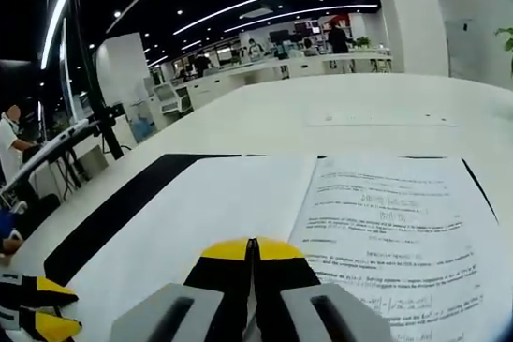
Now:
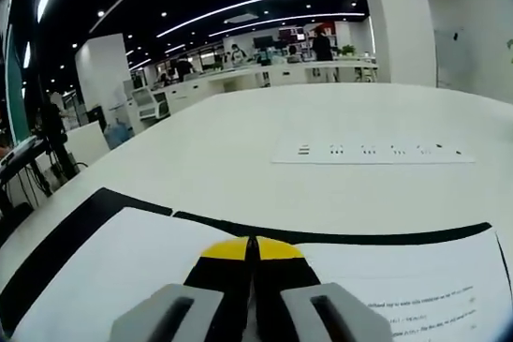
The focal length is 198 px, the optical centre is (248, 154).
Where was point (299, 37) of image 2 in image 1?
[314, 30]
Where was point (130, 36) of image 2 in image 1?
[147, 34]
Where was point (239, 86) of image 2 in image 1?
[258, 80]
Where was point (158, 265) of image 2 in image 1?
[246, 179]
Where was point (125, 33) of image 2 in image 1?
[142, 32]
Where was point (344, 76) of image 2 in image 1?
[361, 68]
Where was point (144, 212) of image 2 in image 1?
[220, 159]
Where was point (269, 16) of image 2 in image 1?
[283, 10]
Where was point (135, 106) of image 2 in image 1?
[157, 101]
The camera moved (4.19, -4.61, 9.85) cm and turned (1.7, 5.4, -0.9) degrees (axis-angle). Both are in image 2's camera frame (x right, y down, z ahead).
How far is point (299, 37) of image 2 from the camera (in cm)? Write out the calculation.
In image 1: (314, 30)
Lens distortion: too large to triangulate
Depth by eye ≈ 403.2 cm
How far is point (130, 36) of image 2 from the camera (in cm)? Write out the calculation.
In image 1: (147, 34)
Lens distortion: too large to triangulate
Depth by eye ≈ 392.2 cm
